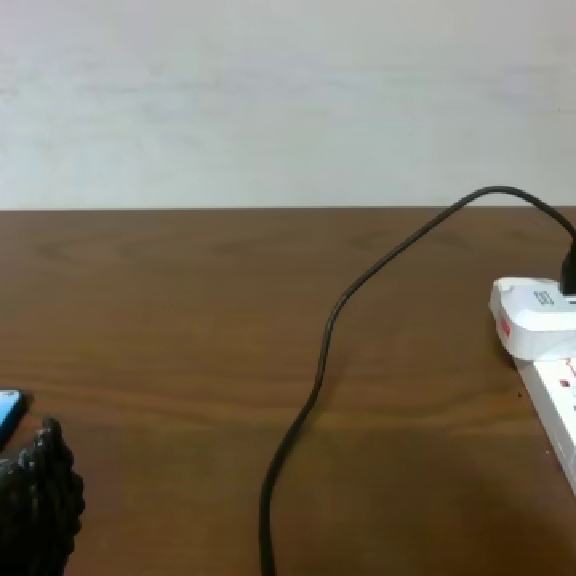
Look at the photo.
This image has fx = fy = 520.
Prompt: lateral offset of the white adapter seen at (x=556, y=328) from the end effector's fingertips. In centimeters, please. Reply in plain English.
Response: Roughly 14.3 centimeters right.

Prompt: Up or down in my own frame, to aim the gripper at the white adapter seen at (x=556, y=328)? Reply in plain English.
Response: It's down.

